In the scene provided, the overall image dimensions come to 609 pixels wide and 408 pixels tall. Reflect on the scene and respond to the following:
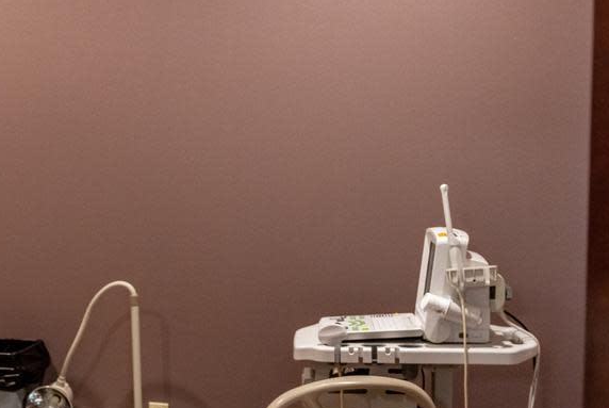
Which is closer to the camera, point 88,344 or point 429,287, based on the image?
point 429,287

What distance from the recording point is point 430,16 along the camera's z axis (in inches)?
131

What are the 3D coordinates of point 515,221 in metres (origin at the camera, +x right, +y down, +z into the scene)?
(0.65, 0.05, 3.35)

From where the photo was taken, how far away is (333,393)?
2.89 meters

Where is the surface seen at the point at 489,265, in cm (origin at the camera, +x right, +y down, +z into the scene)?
(50, 17, 294)

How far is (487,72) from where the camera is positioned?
333 cm

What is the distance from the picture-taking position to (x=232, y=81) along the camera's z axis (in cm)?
340

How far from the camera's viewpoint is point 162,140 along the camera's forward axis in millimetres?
3428

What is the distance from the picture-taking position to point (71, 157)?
3455mm

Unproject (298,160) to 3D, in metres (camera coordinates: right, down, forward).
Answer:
(-0.02, -0.14, 3.39)

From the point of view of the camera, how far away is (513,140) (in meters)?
3.33

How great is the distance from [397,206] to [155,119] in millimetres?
825

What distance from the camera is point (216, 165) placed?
342 cm

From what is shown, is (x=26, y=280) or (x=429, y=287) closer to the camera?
(x=429, y=287)

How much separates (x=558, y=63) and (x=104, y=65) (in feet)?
4.70

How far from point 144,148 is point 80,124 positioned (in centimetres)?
23

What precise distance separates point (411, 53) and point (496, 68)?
0.26m

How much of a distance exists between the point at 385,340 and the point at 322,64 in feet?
3.12

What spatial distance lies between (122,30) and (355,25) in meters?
0.75

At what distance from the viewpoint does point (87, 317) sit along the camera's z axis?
132 inches
